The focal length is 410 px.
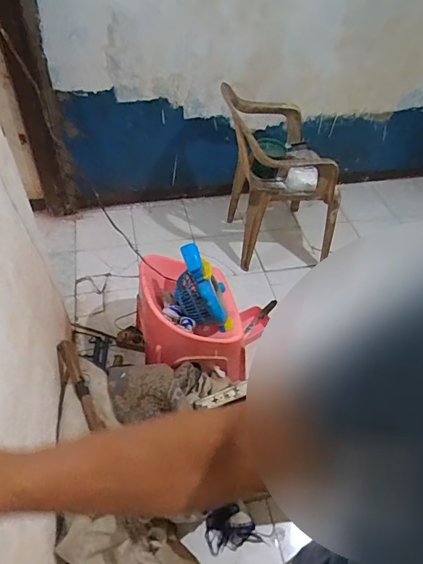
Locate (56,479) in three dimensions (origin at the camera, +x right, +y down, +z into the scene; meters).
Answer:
(-0.127, 0.162, 0.334)

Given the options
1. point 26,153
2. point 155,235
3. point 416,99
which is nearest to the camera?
point 26,153

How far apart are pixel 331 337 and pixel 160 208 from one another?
105.4cm

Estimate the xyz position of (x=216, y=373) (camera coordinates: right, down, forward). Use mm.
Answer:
(16, 316, 1409)

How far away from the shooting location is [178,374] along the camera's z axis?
49.09 inches

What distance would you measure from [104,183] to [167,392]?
123.5 cm

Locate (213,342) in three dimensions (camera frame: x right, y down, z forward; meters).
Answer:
(0.008, 0.194, 1.314)

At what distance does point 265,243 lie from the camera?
1963 millimetres

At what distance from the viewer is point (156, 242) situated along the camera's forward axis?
194.9cm

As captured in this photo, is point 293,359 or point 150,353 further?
point 293,359

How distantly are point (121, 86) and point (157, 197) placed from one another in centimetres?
57.8

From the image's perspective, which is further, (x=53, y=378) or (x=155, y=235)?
(x=155, y=235)

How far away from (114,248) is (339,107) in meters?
1.305

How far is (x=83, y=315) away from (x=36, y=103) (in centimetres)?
86.3

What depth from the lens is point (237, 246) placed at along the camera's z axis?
6.521 feet

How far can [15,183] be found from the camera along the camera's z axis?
1019 mm

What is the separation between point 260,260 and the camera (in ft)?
6.413

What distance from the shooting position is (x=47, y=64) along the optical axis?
4.997 feet

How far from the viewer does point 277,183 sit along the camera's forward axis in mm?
1675

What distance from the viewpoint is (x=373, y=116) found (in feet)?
7.017

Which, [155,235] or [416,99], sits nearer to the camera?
[155,235]

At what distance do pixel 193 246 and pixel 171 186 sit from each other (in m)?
0.958

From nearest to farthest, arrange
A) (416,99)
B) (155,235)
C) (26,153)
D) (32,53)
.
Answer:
(32,53) < (26,153) < (155,235) < (416,99)
